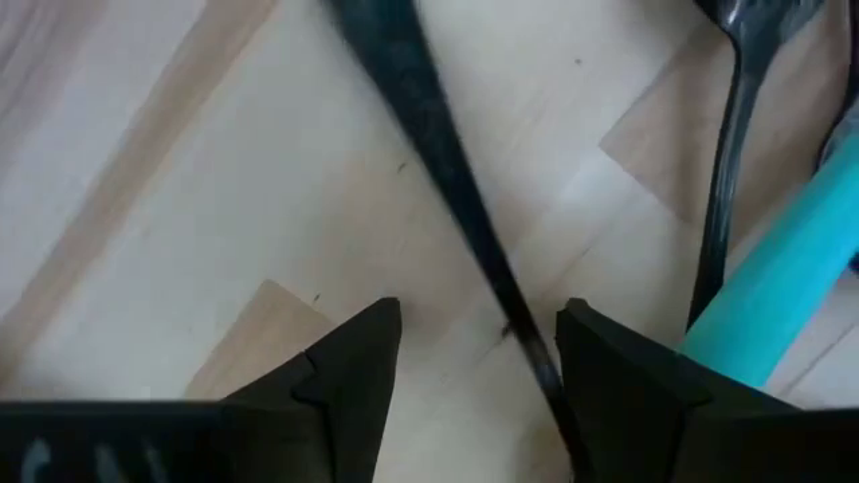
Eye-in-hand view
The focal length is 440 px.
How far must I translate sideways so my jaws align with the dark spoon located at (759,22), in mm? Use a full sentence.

The horizontal offset in the image from the tool tip to the dark spoon located at (759,22) is 51 millimeters right.

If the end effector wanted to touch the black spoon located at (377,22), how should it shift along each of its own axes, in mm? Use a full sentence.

Using the gripper's own axes, the move from the fingertips to the black spoon located at (377,22) is 22 millimeters left, 67 millimeters up and 6 millimeters forward.

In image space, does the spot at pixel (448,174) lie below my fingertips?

No.

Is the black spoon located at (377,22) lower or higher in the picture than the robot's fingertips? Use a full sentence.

In the picture, the black spoon located at (377,22) appears higher than the robot's fingertips.

